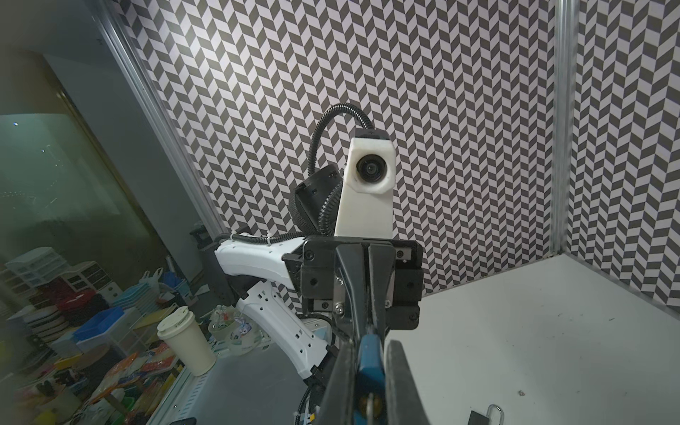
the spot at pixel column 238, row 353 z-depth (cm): 74.7
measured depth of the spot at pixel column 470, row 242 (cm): 77.4
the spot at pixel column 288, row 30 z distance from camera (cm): 53.3
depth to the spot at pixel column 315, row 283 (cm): 19.1
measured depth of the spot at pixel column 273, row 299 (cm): 45.8
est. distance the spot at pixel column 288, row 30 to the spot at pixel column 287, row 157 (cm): 26.4
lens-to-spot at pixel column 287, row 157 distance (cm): 62.7
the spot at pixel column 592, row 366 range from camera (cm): 46.3
